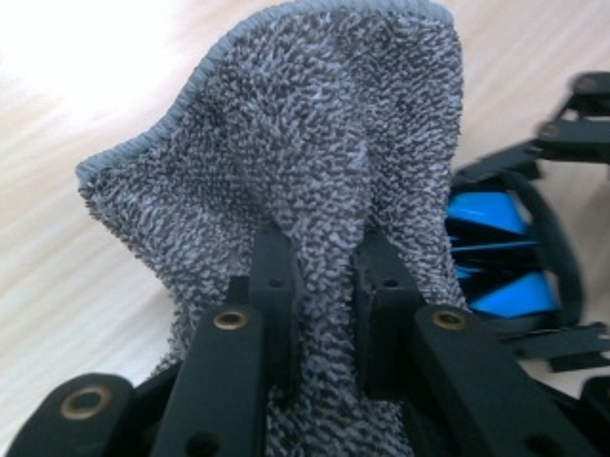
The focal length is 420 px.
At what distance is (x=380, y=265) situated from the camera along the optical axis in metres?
0.080

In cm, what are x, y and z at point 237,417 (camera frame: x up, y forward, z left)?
(-2.3, 5.0, 0.8)

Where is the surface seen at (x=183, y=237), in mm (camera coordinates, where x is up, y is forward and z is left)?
(-2, 98, 29)

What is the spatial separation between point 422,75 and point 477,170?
0.325 feet

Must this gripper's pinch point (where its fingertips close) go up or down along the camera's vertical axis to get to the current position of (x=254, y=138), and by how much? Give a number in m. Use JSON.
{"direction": "up", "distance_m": 0.027}

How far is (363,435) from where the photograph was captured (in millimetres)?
81

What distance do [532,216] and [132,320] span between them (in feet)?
0.551

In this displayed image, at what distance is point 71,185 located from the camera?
0.604 feet

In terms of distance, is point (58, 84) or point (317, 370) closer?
point (317, 370)

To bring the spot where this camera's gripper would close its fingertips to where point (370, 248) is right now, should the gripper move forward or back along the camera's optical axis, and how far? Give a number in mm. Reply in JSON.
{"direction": "back", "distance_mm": 27}

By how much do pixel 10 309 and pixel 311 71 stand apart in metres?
0.155

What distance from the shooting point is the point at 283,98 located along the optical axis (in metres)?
0.087

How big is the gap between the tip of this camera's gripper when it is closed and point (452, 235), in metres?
0.081

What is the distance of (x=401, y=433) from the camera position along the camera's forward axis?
0.083m

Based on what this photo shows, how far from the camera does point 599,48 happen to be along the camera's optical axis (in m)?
0.273

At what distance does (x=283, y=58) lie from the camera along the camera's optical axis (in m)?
0.086

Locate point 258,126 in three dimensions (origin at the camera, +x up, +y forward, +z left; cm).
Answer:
(2.2, 8.8, 1.0)

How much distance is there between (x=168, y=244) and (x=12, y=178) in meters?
0.137

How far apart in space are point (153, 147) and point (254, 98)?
2.9 centimetres

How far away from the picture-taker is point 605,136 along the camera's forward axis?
0.538 ft

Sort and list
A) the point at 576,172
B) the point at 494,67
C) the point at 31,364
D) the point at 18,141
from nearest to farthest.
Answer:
the point at 31,364 < the point at 18,141 < the point at 576,172 < the point at 494,67

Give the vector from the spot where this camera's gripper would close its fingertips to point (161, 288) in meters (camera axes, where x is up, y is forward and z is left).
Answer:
(-0.018, 0.057, 0.062)

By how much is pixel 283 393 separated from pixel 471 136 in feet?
0.638

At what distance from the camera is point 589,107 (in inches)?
7.14

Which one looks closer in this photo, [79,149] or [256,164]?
[256,164]

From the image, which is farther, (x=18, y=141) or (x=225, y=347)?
(x=18, y=141)

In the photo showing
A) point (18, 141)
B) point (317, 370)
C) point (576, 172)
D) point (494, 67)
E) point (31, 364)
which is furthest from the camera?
point (494, 67)
